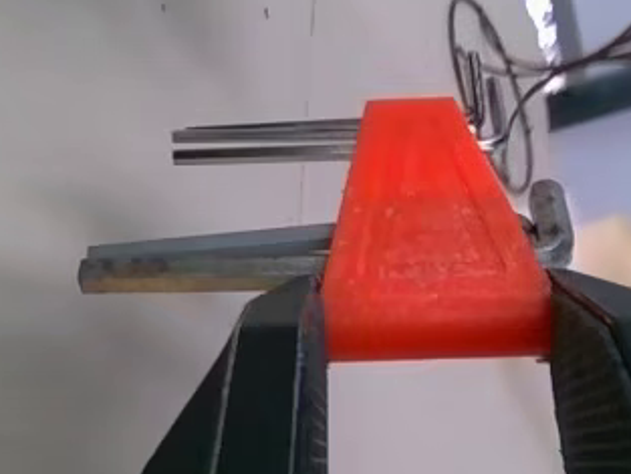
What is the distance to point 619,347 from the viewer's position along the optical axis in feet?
0.239

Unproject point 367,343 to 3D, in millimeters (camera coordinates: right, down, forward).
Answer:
(6, 13, 94)

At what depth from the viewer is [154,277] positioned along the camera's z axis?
0.122m

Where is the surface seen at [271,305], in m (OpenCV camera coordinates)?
(-0.005, 0.007, 0.085)

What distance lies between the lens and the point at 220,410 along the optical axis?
7.0cm

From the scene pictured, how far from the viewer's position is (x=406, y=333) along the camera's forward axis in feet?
0.302

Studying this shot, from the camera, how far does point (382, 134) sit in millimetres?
124

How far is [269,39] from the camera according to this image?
330mm

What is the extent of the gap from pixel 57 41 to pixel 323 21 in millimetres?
183

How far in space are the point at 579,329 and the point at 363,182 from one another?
4.1 cm

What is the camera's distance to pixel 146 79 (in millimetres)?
255

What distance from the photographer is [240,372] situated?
7.3cm

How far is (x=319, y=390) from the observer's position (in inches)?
3.27

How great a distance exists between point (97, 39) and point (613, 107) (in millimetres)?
653

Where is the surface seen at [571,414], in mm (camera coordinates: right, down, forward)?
(27, 19, 83)

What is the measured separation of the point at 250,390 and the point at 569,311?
0.036 meters

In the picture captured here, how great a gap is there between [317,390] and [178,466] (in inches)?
0.76
